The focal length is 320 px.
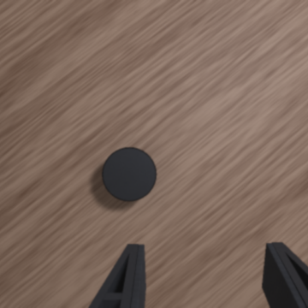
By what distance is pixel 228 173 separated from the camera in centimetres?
30.7

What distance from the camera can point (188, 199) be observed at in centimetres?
30.6

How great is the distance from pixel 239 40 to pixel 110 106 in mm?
141

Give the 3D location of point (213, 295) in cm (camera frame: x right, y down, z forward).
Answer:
(5.7, 13.6, 30.6)

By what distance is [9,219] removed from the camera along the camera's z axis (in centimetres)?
30.0

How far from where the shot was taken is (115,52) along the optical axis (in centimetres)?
30.5

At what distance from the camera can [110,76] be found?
0.999 feet

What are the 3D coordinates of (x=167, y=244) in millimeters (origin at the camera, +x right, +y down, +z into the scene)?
(13, 87, 305)

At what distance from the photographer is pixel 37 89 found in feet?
0.991

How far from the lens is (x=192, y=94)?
30.7cm

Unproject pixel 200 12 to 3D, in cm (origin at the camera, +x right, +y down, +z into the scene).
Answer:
(4.5, -13.6, 30.8)

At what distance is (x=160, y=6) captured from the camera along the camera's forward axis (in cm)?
30.7

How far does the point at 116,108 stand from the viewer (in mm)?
304

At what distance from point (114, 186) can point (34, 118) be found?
0.102 m
